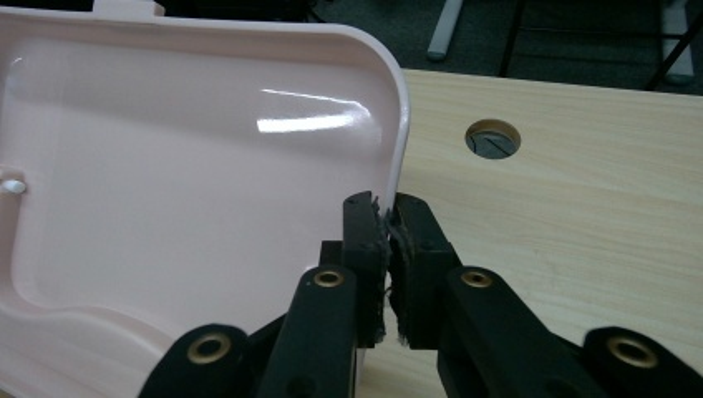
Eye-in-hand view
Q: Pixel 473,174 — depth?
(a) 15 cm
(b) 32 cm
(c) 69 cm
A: b
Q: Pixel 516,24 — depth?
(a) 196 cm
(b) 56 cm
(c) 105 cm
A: c
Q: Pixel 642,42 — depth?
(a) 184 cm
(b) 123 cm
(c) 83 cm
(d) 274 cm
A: b
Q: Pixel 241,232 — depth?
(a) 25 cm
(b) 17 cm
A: b
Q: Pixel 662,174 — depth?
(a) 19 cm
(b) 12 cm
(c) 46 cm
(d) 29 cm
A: d
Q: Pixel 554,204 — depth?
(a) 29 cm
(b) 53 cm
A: a
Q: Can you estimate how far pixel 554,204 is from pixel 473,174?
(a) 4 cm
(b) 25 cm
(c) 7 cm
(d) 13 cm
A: c
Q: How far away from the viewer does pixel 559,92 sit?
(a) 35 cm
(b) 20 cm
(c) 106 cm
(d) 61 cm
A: a
